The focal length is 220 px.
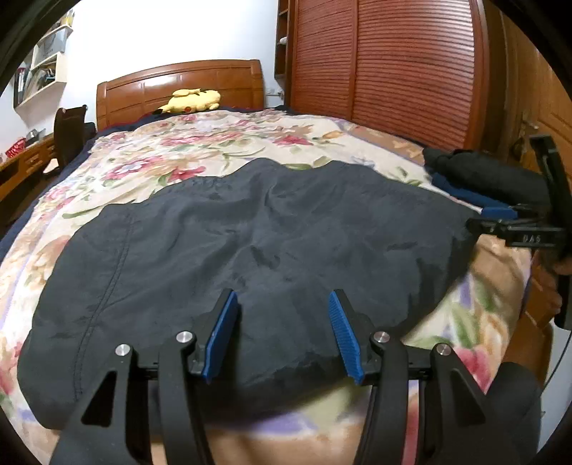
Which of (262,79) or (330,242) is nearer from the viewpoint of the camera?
(330,242)

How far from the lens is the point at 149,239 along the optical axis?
18.8 cm

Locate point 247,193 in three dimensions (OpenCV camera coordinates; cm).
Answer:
(-4.2, -5.2, 25.5)

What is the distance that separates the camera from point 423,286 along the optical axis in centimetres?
14.2

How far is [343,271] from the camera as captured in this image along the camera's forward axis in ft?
0.514

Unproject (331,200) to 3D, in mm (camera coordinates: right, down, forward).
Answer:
(58, -45, 259)

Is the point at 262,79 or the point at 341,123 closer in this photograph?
the point at 341,123

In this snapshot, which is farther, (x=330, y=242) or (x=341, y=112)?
(x=341, y=112)

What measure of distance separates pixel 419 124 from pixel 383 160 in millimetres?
418

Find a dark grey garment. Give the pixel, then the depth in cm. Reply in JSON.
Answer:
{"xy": [250, 229], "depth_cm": 21.9}

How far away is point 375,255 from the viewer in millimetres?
168

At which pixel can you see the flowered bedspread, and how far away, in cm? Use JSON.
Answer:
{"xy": [179, 143], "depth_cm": 74.2}

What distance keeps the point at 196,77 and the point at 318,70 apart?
0.988 meters

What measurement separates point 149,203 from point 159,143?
2.401ft

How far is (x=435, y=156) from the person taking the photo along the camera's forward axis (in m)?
0.405

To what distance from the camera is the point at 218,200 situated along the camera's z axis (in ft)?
0.795

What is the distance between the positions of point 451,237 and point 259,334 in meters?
0.197

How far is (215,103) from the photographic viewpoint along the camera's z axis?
1337mm

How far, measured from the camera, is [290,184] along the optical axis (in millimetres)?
274
